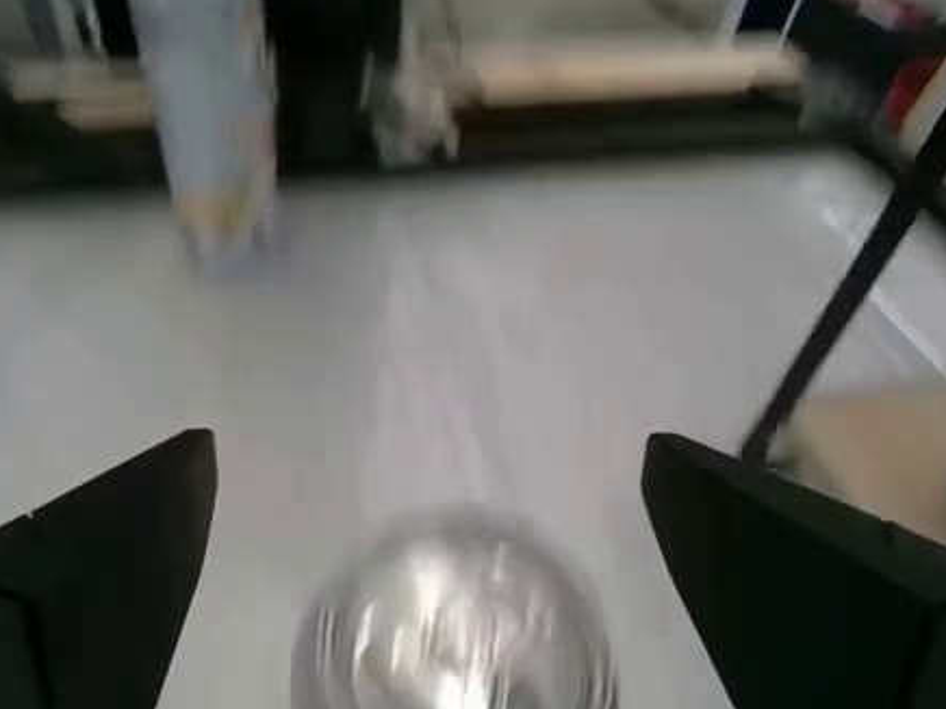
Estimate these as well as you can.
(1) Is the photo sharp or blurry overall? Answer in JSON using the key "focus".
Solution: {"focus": "blurry"}
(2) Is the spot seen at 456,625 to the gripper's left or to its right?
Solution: right
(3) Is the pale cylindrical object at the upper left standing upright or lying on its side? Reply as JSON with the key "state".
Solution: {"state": "upright"}
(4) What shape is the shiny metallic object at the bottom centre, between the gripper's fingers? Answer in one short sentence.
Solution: It looks round, with a curved outline.
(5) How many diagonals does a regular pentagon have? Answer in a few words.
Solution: Five diagonals
